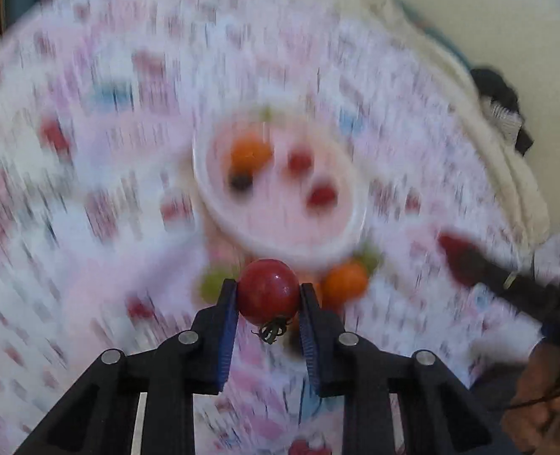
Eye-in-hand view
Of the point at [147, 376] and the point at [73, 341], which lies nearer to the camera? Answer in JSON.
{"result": "point at [147, 376]"}
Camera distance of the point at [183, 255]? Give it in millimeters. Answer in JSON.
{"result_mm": 188}
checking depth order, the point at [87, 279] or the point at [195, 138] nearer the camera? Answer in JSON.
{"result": "point at [87, 279]"}
